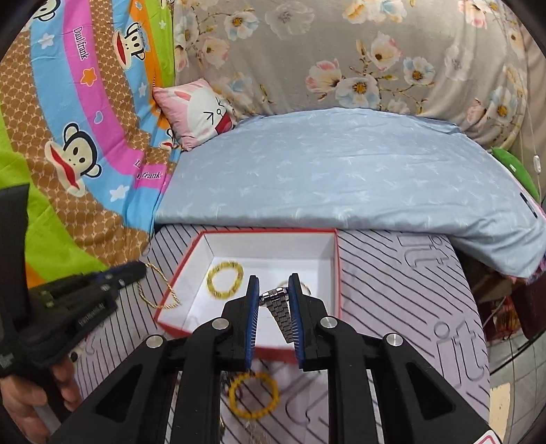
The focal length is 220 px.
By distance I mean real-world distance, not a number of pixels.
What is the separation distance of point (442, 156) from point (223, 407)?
0.870 meters

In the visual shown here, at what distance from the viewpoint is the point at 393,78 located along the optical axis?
73.9 centimetres

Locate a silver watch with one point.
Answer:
(279,310)

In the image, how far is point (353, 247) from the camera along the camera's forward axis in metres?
0.361

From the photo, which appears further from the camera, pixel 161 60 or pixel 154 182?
pixel 161 60

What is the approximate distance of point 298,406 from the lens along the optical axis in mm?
181

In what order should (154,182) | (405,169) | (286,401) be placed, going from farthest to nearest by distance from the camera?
(154,182)
(405,169)
(286,401)

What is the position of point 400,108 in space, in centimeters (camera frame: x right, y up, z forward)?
(64.4, 57.9, 84.4)

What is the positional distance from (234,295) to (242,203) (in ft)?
0.696

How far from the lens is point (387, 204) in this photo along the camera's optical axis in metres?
0.389

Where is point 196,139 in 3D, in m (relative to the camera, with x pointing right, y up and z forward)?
(-0.342, 0.370, 0.877)

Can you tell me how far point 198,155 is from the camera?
2.556 feet

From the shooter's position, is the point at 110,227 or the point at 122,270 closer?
the point at 122,270

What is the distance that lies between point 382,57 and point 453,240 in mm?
867

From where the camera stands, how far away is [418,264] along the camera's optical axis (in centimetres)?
30.1

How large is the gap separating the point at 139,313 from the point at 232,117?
1054 mm

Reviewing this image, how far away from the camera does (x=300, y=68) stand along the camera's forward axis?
2.744 ft

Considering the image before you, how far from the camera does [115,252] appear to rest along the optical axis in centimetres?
44.1
